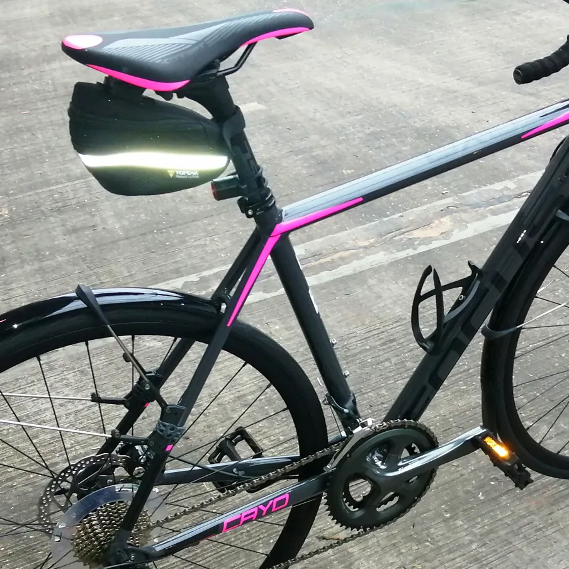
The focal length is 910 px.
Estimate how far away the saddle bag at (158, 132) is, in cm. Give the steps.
Opposite edges: (69, 121), (228, 165)
True size ≈ 18.2 cm
Size in pixels = √((228 − 69)² + (165 − 121)²) = 165 px
Distance from the camera = focal length × true size / size in pixels = 910 × 18.2 / 165 = 100.4 cm
